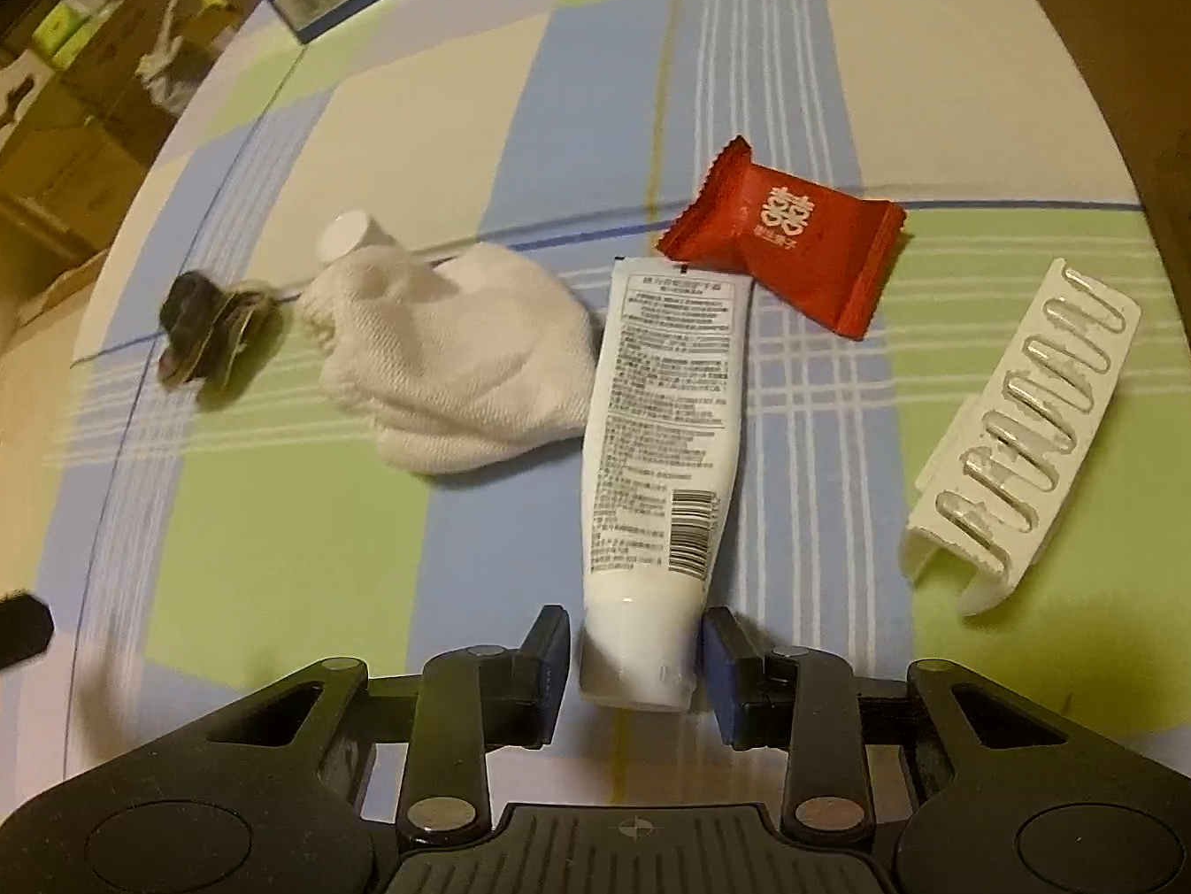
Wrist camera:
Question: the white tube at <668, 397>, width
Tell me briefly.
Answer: The real-world width of the white tube at <668, 397> is close to 39 millimeters.

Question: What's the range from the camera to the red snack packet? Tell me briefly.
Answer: The red snack packet has a depth from the camera of 185 millimeters.

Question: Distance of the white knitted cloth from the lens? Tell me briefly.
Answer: From the viewpoint of this photo, the white knitted cloth is 180 millimeters away.

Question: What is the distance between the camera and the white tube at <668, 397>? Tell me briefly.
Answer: The white tube at <668, 397> sits 183 millimeters from the camera.

